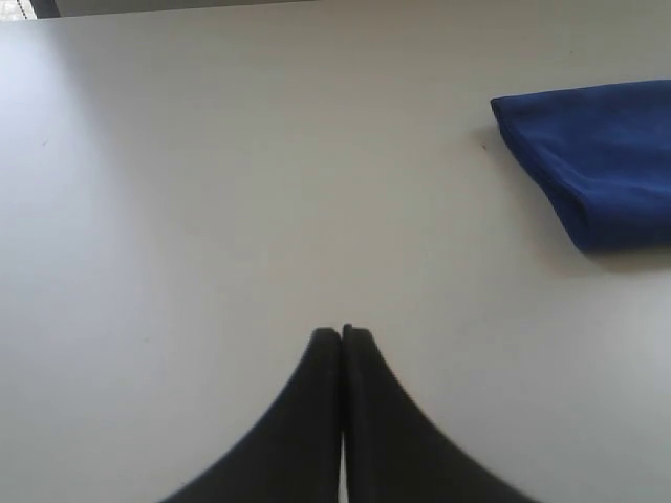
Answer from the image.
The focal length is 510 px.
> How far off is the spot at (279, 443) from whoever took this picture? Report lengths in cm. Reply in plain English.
Looking through the camera, the spot at (279, 443) is about 7.3 cm away.
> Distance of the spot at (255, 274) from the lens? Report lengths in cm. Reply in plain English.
The spot at (255, 274) lies at roughly 31.1 cm from the camera.
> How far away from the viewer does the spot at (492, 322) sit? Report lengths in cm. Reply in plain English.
The spot at (492, 322) appears at a camera distance of 28.0 cm.
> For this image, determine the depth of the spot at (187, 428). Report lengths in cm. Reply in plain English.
The camera is separated from the spot at (187, 428) by 23.9 cm.
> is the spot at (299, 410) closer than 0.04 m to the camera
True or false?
false
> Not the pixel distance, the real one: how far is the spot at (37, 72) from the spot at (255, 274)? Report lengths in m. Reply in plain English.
The spot at (255, 274) lies at a distance from the spot at (37, 72) of about 0.378 m.
